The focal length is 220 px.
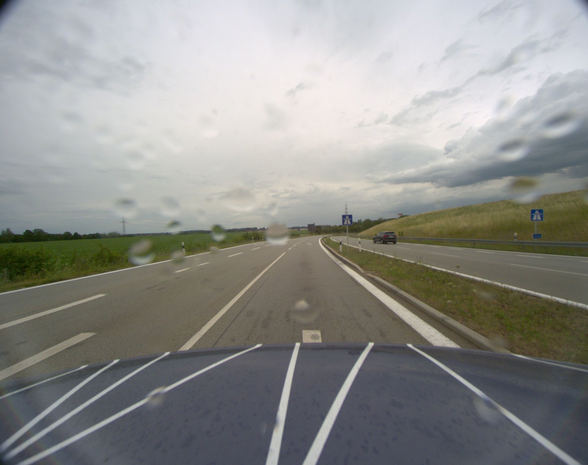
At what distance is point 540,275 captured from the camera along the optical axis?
7408mm

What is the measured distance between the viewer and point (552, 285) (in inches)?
233

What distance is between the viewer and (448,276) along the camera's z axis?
666cm

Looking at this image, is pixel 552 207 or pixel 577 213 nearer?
pixel 577 213

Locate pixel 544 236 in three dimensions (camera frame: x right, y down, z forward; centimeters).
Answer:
(2130, 34, 1800)

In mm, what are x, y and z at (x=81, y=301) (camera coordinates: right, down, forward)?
(-5484, 1772, 5725)

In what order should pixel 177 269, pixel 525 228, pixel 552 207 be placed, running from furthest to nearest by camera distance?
pixel 552 207, pixel 525 228, pixel 177 269

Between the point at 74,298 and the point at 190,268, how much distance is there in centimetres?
459

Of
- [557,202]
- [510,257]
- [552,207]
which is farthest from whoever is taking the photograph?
[557,202]

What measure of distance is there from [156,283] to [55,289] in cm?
356

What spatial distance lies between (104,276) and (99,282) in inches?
72.3

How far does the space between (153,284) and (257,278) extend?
340 cm

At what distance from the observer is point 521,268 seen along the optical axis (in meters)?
8.89

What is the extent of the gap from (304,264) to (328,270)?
186 cm

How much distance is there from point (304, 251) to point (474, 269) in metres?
11.8

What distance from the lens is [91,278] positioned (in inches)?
366

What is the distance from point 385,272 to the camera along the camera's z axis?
8.26 metres

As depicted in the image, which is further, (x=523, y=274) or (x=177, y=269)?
(x=177, y=269)

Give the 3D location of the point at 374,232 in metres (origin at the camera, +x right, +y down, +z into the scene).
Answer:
(20.30, -0.08, 54.41)

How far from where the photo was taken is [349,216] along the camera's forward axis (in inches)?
667

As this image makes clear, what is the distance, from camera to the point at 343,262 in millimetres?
11695

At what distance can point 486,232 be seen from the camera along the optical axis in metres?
23.9

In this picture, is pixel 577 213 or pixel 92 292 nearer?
pixel 92 292
